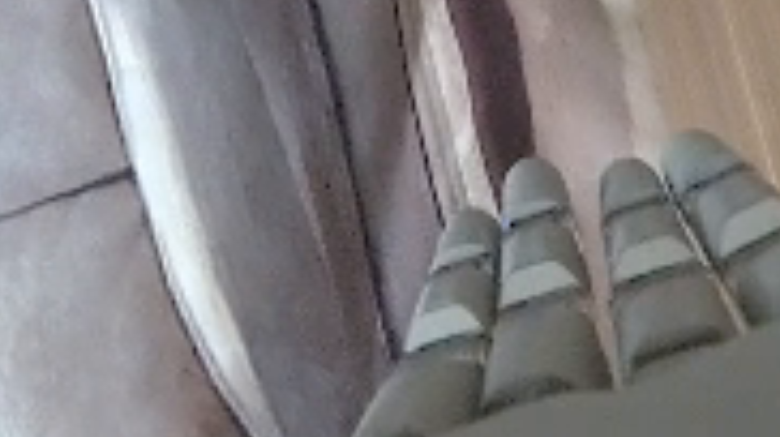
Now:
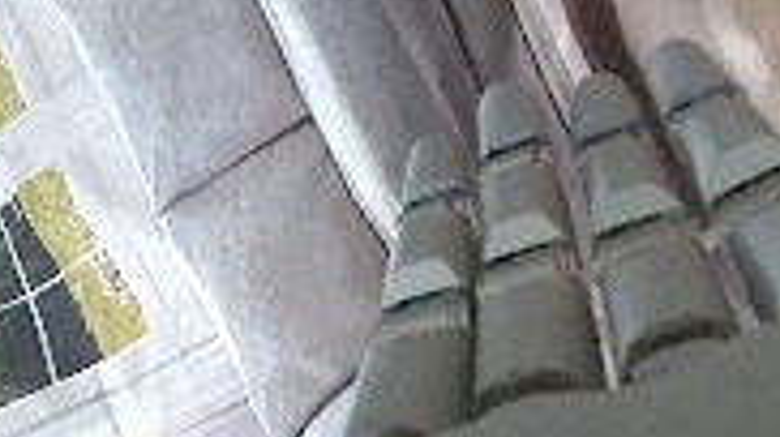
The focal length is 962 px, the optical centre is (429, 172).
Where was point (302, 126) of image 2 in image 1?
[118, 181]
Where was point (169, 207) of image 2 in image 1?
out of view
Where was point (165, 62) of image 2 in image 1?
out of view
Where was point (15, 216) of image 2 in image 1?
out of view
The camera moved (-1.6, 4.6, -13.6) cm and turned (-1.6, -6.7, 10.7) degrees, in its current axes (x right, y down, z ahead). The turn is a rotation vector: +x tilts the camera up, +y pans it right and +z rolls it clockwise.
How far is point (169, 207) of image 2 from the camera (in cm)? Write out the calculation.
Match in image 1: out of view, so can't triangulate
Depth: about 72.5 cm
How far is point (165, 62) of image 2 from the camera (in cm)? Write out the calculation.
Match in image 1: out of view, so can't triangulate
Depth: about 72.0 cm
